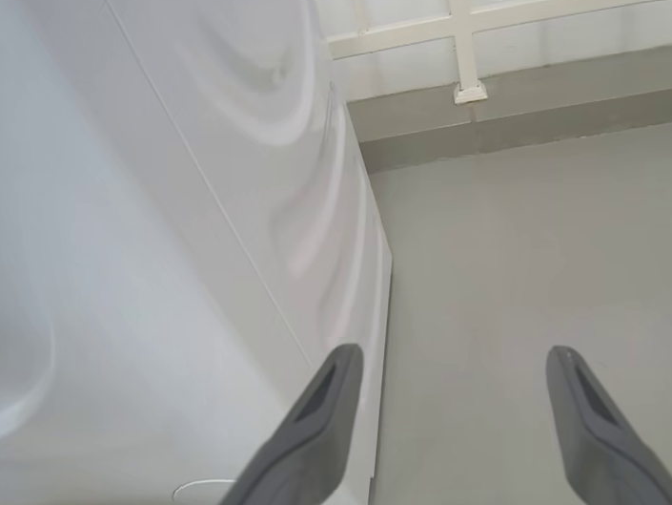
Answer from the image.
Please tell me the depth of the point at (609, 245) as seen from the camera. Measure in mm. Roughly 668 mm from the viewpoint.
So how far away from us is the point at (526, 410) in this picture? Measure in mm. Close to 492 mm.
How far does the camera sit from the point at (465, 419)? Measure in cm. Maybe 51.6 cm.
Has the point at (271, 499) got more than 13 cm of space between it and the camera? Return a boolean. false
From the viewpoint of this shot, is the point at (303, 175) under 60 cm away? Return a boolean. true
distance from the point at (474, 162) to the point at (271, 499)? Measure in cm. roughly 103.1 cm
